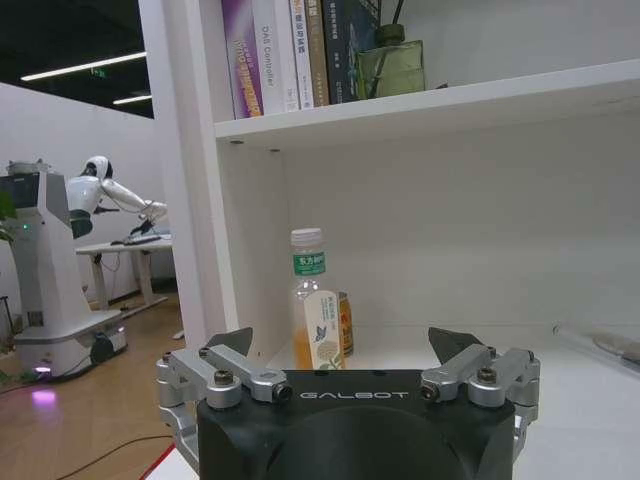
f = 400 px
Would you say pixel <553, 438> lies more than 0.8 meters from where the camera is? No.
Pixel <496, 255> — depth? 64.5 centimeters.
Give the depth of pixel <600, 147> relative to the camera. 58.4 centimeters.
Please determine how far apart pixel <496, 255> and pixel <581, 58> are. 31.6 centimeters.
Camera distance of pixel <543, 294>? 63.5 centimeters.
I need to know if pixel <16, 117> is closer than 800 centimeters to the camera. Yes.
